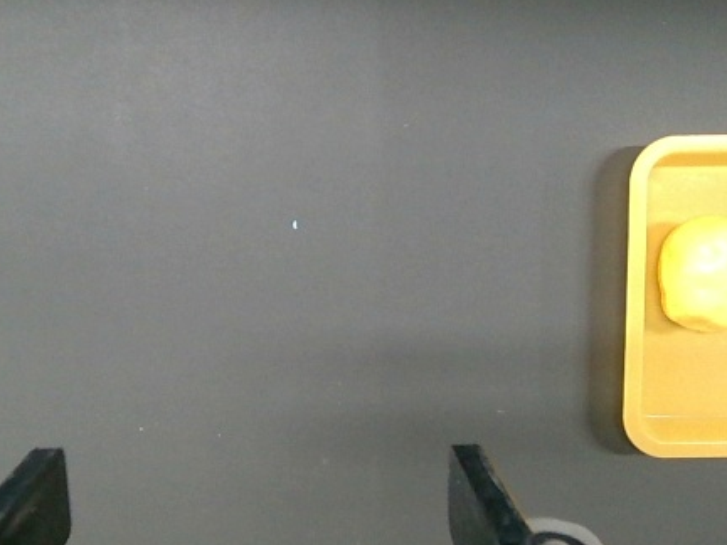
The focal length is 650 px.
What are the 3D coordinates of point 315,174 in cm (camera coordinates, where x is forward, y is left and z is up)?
(54.1, 4.1, 8.2)

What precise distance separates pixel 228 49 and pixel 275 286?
0.20m

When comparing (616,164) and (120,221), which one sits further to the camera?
(616,164)

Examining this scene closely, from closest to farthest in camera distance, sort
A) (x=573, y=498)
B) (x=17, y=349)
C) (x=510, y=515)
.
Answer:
(x=510, y=515) → (x=17, y=349) → (x=573, y=498)

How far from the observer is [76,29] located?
50.6cm

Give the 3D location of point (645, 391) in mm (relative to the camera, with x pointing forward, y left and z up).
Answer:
(590, -241, -101)

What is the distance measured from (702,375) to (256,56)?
1.537 feet

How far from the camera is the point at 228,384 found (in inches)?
21.91

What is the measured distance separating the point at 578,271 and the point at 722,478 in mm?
228

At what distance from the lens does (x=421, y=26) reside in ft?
1.75

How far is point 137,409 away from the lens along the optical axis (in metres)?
0.55

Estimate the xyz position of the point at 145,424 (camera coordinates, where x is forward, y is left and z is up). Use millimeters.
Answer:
(554, 189, -132)

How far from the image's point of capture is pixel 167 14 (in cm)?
51.2

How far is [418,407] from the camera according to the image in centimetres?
57.5

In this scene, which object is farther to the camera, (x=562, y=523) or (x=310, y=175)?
(x=562, y=523)

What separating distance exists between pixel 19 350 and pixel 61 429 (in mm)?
78

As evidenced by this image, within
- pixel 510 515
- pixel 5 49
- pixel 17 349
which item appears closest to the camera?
pixel 510 515

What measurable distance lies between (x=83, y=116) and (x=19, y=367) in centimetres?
22.1

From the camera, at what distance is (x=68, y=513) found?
0.15 m

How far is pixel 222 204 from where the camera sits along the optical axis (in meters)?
0.54

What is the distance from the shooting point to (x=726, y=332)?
59.0cm

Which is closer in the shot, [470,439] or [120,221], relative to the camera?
[120,221]

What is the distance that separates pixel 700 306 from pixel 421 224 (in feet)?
0.74
